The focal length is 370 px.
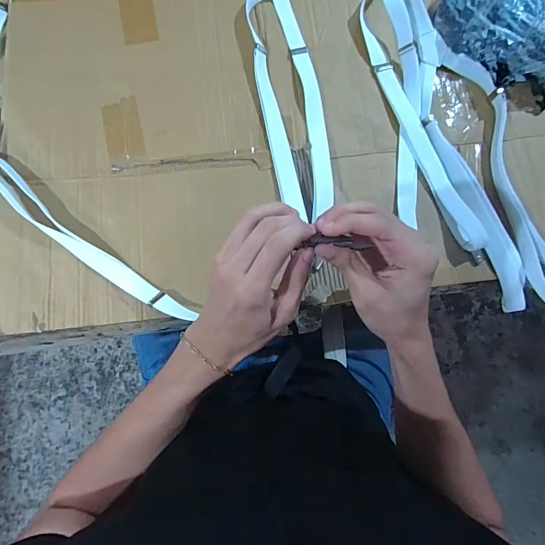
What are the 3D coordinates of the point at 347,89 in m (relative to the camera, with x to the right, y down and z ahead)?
(0.115, -0.286, 0.544)

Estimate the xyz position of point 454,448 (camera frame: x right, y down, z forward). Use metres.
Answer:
(0.161, 0.153, 0.360)

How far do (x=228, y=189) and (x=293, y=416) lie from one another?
0.311 meters

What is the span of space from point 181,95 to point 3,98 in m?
0.268

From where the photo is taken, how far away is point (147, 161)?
512mm

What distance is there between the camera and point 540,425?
52.50 inches

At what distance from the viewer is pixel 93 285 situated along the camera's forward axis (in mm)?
489

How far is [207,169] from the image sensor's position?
1.698ft

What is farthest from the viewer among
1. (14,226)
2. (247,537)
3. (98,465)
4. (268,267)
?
(14,226)

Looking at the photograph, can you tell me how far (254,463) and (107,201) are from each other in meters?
0.390

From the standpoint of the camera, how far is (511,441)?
52.13 inches

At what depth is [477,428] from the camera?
1.343 metres

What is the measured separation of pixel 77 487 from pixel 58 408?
103.4cm

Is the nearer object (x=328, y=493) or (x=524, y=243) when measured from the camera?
(x=328, y=493)

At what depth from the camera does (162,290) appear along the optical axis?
492mm

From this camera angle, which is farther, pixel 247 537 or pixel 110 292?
pixel 110 292

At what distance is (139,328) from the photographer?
512 mm

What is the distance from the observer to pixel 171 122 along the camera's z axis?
521mm

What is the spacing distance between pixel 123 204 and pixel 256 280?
336 millimetres

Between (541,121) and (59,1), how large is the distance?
77.7 centimetres

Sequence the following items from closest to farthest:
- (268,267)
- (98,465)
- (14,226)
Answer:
(268,267) → (98,465) → (14,226)

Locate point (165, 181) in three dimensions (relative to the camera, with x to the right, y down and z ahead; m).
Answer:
(-0.156, -0.134, 0.511)
